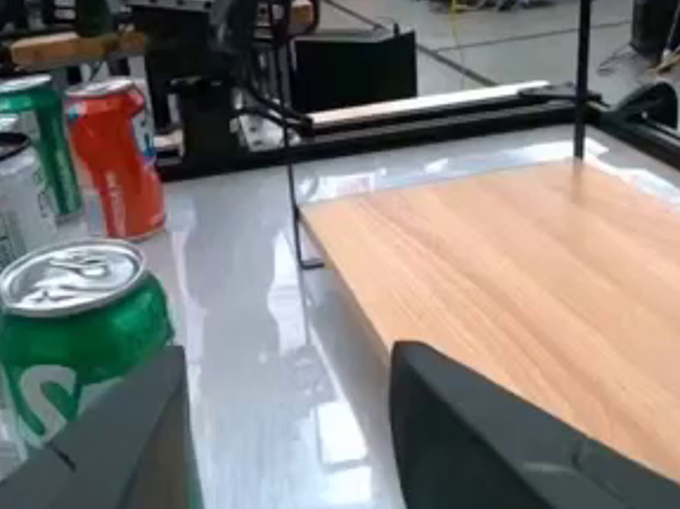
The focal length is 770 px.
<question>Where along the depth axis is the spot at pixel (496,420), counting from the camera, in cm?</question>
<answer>The depth is 8 centimetres.</answer>
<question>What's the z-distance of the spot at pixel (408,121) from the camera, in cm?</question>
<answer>It's 82 centimetres away.</answer>
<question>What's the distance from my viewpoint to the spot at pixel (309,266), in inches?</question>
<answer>21 inches.</answer>
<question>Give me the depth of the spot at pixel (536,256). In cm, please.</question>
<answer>The spot at pixel (536,256) sits about 42 centimetres away.</answer>
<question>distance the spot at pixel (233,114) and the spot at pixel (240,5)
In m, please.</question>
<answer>Looks like 0.21 metres.</answer>
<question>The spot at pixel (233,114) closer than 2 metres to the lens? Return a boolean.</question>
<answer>true</answer>
